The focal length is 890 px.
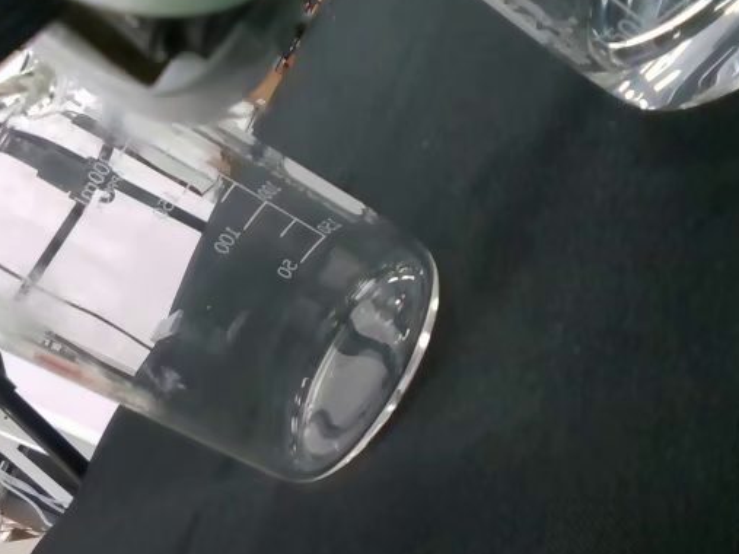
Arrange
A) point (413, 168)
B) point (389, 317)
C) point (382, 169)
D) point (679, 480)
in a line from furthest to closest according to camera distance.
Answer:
1. point (382, 169)
2. point (413, 168)
3. point (389, 317)
4. point (679, 480)

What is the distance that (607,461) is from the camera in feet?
0.387

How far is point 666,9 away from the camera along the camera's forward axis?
130 mm

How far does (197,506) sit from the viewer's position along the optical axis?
0.261 meters

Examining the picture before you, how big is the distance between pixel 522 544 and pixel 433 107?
6.59 inches

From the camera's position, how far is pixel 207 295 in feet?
0.572

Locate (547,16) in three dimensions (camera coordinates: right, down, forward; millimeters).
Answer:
(27, -40, 137)

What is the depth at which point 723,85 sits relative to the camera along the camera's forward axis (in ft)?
0.444

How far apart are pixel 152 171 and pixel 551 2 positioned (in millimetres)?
79

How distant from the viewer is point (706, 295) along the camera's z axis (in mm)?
118

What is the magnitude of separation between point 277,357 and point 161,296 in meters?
0.027

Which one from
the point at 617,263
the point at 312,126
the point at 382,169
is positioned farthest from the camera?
the point at 312,126

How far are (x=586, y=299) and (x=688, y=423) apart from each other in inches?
1.43

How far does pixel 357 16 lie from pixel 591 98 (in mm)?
301

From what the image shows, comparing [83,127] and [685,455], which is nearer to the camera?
[685,455]

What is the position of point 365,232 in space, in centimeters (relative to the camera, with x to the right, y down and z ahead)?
(-0.1, -1.0, 19.5)

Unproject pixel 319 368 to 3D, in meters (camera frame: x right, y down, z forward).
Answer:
(-0.010, 0.019, 0.185)

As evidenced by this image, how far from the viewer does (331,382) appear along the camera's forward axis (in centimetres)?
18.6

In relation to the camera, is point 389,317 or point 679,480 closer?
point 679,480

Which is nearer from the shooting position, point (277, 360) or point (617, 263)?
point (617, 263)

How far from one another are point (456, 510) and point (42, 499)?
2394 mm

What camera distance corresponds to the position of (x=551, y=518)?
121 mm

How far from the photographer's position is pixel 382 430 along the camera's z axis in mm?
180
